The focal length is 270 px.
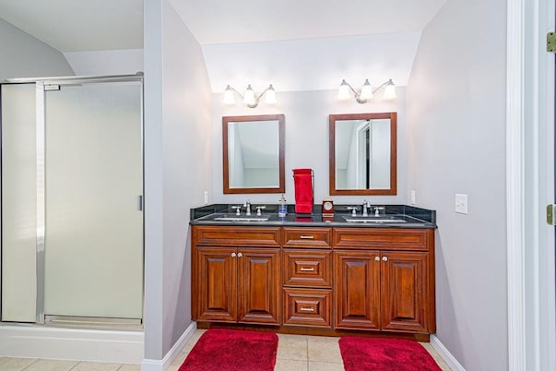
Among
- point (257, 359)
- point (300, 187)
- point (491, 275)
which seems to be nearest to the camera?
point (491, 275)

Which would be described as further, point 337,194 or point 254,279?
point 337,194

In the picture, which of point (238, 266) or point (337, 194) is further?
point (337, 194)

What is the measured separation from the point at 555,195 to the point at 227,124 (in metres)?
2.45

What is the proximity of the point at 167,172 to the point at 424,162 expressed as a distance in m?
2.01

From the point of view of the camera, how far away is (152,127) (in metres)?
1.76

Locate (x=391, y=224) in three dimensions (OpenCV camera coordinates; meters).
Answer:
(0.87, 0.30, 2.06)

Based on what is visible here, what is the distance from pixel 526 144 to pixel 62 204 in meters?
2.83

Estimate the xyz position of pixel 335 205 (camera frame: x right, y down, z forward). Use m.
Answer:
(0.57, 0.20, 2.68)

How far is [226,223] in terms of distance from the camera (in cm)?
218

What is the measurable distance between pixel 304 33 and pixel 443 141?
1.44 metres

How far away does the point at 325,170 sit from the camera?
8.88 feet

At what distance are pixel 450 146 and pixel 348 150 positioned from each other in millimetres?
985

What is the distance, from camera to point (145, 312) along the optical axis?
177 centimetres

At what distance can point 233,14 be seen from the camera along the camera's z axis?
80.6 inches

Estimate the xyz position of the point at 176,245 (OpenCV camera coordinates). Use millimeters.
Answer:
(-754, 441, 1969)

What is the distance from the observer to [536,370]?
120 centimetres

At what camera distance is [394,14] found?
208 cm

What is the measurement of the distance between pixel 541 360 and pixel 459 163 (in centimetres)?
104

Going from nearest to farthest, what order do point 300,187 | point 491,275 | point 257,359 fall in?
point 491,275 < point 257,359 < point 300,187

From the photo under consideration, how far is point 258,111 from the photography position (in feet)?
9.04

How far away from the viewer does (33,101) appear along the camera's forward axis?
1967 mm
